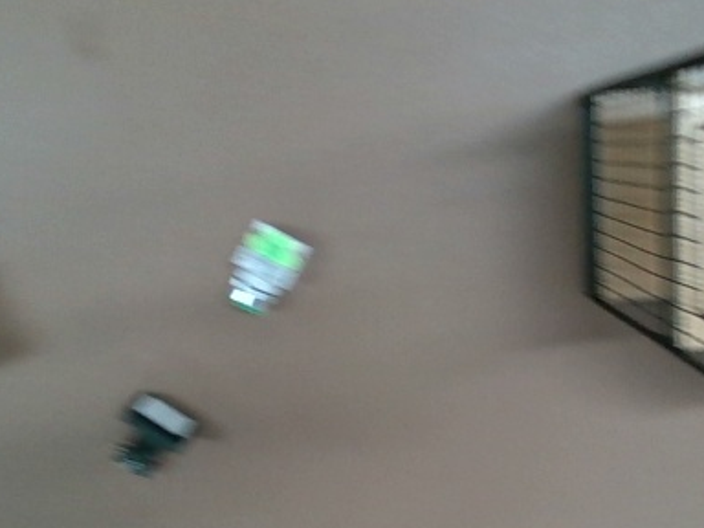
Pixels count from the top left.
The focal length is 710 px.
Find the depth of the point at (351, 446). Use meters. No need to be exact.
0.57 m
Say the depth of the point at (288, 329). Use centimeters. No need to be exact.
56 cm
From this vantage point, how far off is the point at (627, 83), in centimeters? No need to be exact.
44 cm
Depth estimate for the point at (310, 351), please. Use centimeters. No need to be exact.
56 cm
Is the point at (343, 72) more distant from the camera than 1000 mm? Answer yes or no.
no
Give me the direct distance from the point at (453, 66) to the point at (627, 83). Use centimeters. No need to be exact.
13 cm
